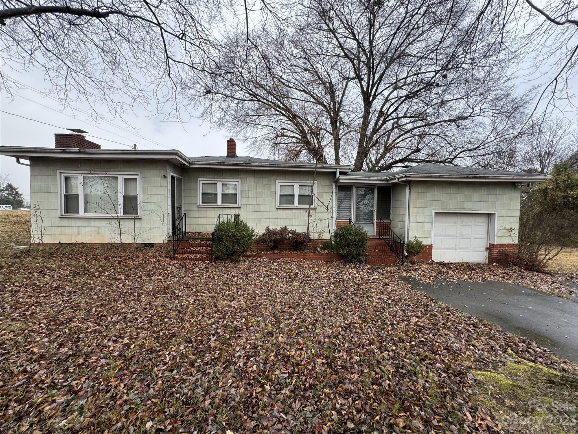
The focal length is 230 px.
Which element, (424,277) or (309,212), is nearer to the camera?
(424,277)

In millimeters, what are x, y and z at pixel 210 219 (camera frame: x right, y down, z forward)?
(-3237, 98, 9578)

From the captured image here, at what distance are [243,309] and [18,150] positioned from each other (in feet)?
30.4

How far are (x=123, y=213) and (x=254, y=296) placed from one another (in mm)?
6373

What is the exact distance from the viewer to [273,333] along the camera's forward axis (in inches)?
144

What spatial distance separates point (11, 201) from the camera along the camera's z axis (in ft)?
119

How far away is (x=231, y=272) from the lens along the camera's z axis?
6.59 m

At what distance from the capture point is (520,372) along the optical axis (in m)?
2.89

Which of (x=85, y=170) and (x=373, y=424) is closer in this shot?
(x=373, y=424)

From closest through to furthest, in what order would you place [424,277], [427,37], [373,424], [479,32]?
[373,424] → [479,32] → [427,37] → [424,277]

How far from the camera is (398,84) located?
626 inches

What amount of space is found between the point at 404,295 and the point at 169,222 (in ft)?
25.8

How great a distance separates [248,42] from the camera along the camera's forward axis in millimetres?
4305

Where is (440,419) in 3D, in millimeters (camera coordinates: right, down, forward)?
(1457, 1940, 2242)

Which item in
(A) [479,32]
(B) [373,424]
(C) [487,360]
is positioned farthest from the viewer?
(A) [479,32]

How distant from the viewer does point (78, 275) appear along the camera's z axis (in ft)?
19.0

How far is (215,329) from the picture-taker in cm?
372

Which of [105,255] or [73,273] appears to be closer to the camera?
[73,273]

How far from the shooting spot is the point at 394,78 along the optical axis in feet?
48.0

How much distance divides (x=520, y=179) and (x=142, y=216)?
13.4 meters

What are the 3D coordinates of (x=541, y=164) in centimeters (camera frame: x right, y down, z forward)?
(1782, -371, 1645)

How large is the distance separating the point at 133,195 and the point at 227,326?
6.88 m

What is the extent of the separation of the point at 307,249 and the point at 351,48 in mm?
13322
